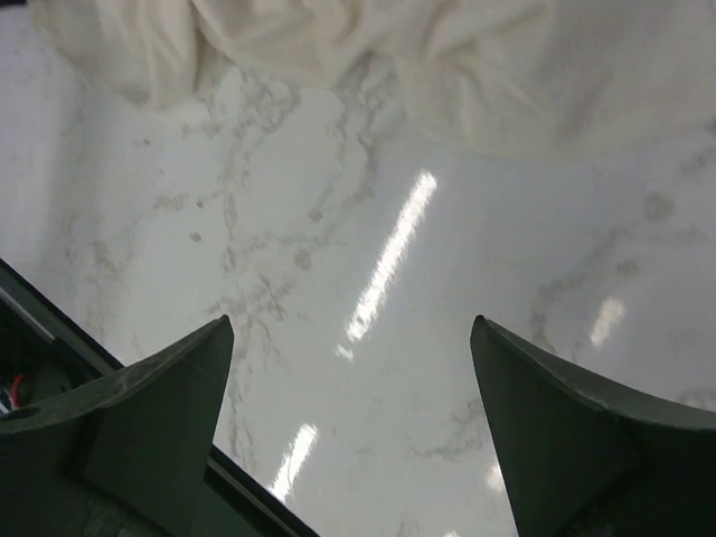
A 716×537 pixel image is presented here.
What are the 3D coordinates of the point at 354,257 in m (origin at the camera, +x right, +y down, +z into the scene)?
(-0.001, -0.007, 0.268)

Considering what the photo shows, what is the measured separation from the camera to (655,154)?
0.648 feet

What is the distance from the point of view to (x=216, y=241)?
313mm

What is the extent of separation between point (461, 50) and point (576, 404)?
20.5 centimetres

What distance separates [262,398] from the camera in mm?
310

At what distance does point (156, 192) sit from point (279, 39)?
0.149 meters

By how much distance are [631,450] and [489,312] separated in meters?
0.176

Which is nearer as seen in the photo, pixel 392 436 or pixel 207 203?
pixel 392 436

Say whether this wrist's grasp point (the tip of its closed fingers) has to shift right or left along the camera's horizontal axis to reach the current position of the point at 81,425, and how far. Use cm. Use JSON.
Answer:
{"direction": "left", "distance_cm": 4.2}

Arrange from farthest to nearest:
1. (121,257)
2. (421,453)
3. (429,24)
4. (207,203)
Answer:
(121,257) → (207,203) → (421,453) → (429,24)

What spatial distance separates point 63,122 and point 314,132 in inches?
9.97

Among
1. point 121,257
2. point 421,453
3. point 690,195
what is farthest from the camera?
point 121,257

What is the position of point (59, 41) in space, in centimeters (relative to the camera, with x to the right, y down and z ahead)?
(-24.9, -19.2, 36.4)

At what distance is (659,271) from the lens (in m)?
0.201

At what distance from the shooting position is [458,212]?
238mm

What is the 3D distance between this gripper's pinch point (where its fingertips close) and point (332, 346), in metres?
0.135

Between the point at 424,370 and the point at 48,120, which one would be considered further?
the point at 48,120

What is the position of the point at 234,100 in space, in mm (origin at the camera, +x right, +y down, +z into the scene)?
(-82, -114, 294)

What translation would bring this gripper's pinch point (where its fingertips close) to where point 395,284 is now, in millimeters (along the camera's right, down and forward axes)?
(25, -12, 109)

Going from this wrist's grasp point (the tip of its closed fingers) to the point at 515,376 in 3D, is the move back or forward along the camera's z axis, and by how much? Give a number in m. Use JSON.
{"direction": "back", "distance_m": 0.039}

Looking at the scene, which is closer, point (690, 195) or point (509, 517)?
point (690, 195)

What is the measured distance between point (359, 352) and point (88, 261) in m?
0.264

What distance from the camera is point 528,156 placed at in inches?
8.66

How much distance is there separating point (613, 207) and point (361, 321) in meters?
0.148

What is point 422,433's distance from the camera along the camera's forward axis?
26.0 cm

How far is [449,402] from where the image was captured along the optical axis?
0.825 feet

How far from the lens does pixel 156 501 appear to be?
0.094 meters
